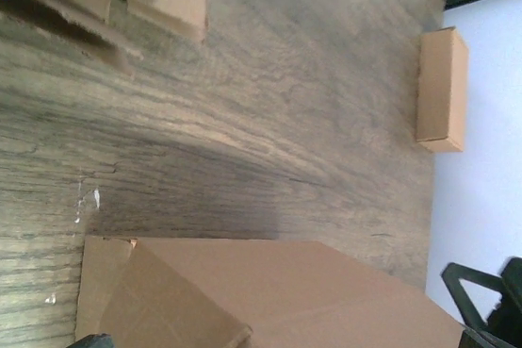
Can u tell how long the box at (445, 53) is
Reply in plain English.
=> Estimated 198mm.
